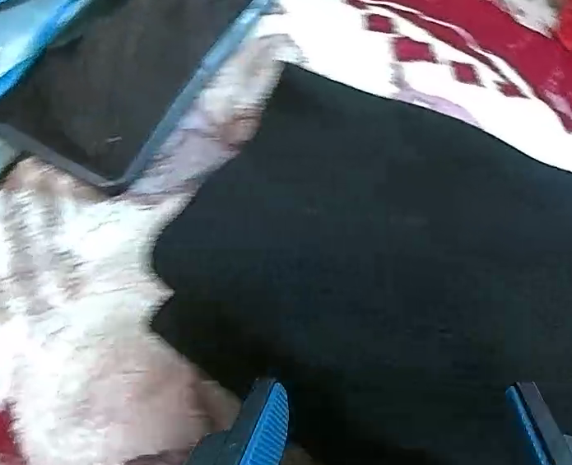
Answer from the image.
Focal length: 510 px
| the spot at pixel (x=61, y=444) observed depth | 15cm. |
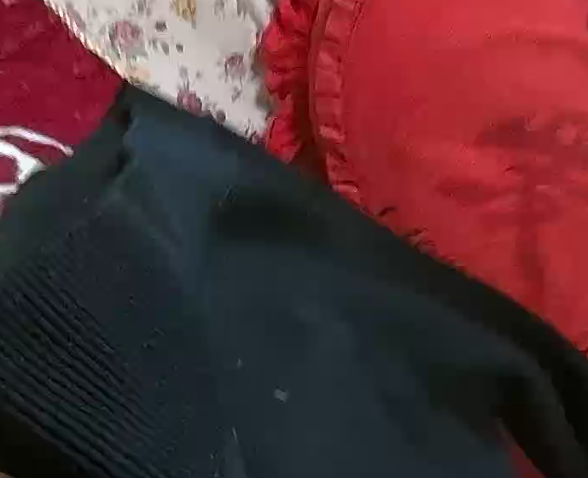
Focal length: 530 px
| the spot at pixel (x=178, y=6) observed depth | 39cm. |
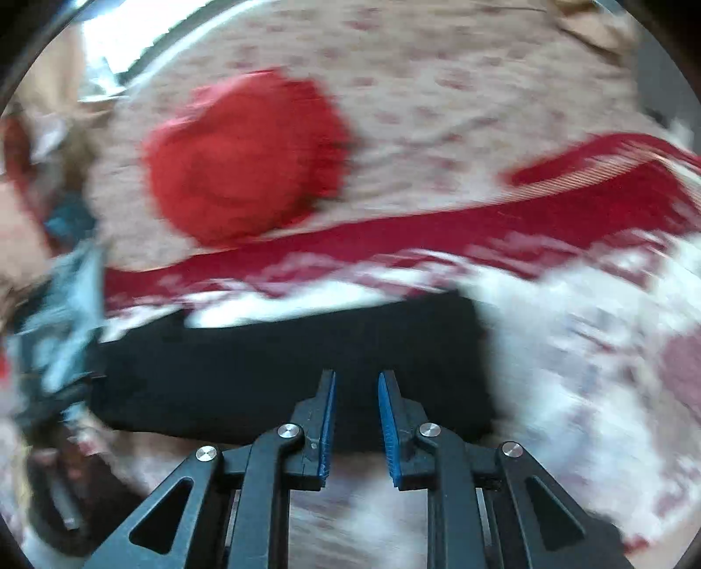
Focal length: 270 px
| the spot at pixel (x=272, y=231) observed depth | 46cm. |
